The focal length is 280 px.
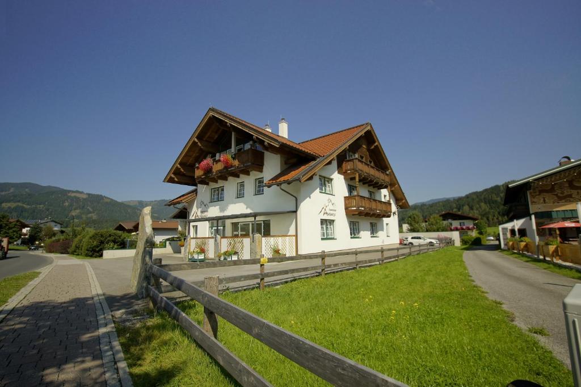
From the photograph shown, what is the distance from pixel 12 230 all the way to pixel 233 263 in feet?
249

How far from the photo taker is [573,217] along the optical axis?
21.4 m

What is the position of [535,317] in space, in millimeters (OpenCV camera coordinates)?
(4997, 2519, 5617)

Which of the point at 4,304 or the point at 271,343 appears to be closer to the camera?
the point at 271,343

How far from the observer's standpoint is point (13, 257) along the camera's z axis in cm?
2775

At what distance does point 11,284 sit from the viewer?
9.49m

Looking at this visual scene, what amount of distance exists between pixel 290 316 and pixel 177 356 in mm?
2237

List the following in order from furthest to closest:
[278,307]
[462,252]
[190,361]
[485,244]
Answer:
[485,244] > [462,252] > [278,307] > [190,361]

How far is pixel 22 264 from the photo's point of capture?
1906 cm

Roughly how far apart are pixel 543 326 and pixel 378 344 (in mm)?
3457

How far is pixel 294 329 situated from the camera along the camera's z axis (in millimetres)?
4691

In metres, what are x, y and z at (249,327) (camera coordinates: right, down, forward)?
(-0.38, 1.24, 2.56)

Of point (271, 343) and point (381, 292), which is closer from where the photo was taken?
point (271, 343)

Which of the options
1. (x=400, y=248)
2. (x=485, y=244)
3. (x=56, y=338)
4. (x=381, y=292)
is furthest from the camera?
(x=485, y=244)

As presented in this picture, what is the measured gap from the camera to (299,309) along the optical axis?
19.1ft

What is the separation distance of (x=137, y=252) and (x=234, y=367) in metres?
6.87

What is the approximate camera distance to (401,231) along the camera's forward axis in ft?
202

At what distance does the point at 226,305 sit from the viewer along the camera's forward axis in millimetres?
3014

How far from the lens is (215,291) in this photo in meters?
4.04

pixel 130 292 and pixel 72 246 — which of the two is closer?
pixel 130 292

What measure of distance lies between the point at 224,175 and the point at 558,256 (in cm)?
2129

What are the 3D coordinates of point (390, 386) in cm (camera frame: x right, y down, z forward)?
(50, 96, 138)

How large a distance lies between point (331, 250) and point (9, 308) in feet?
50.7
